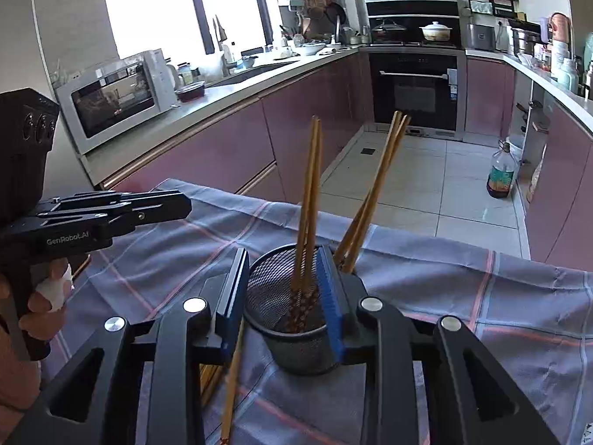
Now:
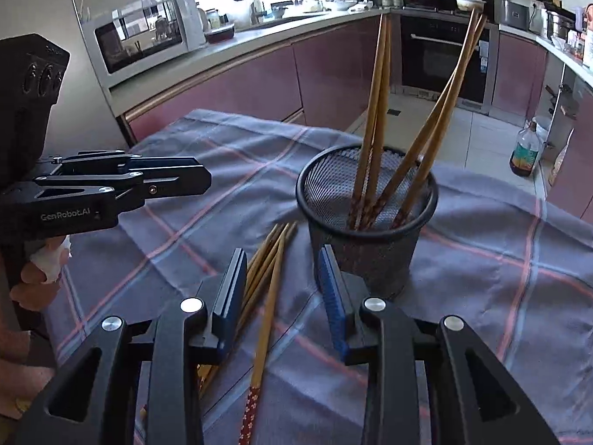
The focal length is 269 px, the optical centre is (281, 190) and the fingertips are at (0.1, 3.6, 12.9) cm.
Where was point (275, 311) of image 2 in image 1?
[238, 379]
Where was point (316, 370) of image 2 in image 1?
[273, 426]
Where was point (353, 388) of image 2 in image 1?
[305, 440]
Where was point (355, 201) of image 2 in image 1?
[294, 294]
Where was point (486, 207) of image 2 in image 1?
[435, 271]
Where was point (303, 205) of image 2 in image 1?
[248, 314]
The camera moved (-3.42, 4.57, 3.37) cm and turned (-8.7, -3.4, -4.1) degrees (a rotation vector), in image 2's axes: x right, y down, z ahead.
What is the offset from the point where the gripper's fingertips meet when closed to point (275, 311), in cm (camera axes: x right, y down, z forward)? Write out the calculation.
Match in image 1: (238, 379)
Lens distortion: too large to triangulate
Depth by eye ≈ 20.1 cm
Right of the camera ≈ -0.4 cm
Down from the camera ≈ 9.7 cm
From the fingertips = (right, down, depth) - fingertips = (-0.4, 9.7, 20.1) - (0.1, 3.6, 12.9) = (-0.5, 6.1, 7.2) cm
If I closed now, would that point be between the fingertips? no
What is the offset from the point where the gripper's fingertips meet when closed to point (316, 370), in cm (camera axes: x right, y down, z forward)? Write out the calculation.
Match in image 1: (273, 426)
Lens distortion: too large to triangulate
Depth by eye ≈ 15.8 cm
Right of the camera ≈ 2.5 cm
Down from the camera ≈ 12.7 cm
From the fingertips = (right, down, depth) - fingertips = (2.5, 12.7, 15.8) - (0.1, 3.6, 12.9) = (2.4, 9.1, 2.9) cm
If I closed now, would that point be between the fingertips? no
